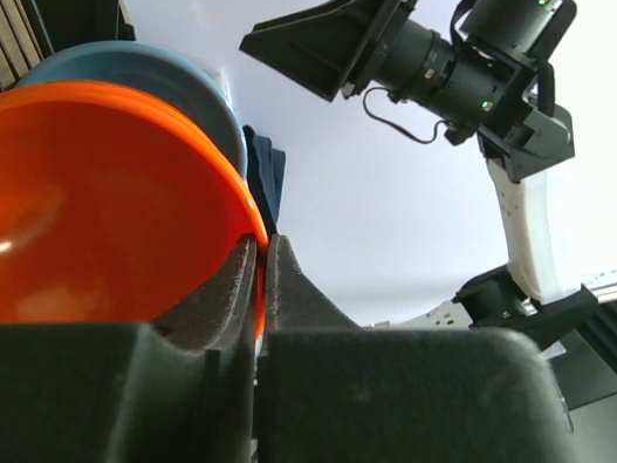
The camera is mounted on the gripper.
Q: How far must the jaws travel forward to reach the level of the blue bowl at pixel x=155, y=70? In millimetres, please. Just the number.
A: 99
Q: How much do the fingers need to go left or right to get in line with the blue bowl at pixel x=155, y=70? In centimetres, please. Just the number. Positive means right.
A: -5.4
